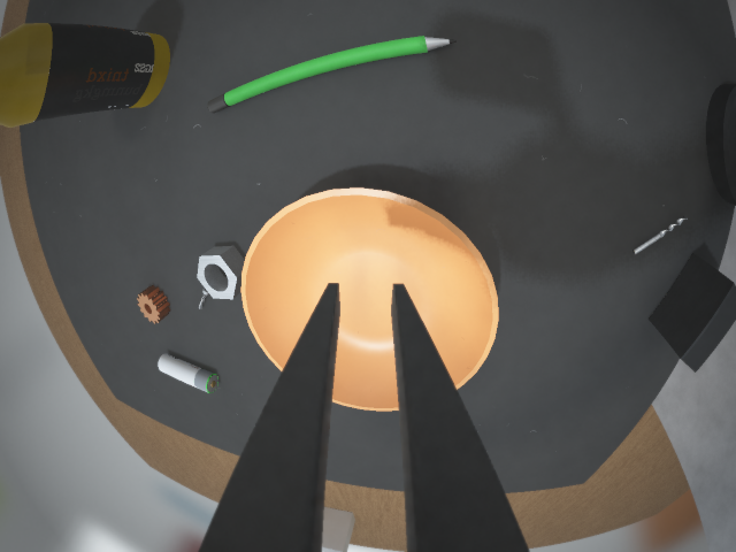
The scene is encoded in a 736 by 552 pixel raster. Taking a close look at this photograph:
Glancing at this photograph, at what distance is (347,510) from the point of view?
2.072 meters

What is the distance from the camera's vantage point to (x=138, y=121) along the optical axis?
6.07 inches

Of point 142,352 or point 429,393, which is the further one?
point 142,352

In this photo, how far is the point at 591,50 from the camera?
0.091 m

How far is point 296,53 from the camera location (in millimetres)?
124

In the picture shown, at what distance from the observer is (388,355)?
0.191 meters

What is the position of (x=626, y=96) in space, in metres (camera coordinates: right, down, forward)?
(0.142, -0.099, 0.096)

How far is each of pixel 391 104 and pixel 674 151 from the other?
7.02 inches

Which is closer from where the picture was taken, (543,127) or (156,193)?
(543,127)

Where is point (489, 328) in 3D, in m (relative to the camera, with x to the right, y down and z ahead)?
(0.061, 0.026, 0.139)

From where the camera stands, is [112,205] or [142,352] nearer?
[112,205]

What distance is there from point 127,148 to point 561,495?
9.375 ft

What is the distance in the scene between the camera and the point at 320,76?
12.9 centimetres

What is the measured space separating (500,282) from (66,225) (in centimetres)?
45.9

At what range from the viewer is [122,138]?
6.40 inches

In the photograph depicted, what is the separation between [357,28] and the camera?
0.373 feet

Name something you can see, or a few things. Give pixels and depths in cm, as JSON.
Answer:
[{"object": "pen", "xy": [327, 67], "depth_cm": 12.0}, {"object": "block", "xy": [688, 308], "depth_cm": 11.2}, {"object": "bowl", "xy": [366, 271], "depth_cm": 17.1}, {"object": "nut", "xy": [215, 275], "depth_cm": 19.2}, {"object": "battery", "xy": [189, 373], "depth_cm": 24.4}, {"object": "gear", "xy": [155, 303], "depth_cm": 21.4}]

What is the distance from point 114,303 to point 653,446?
281.8cm
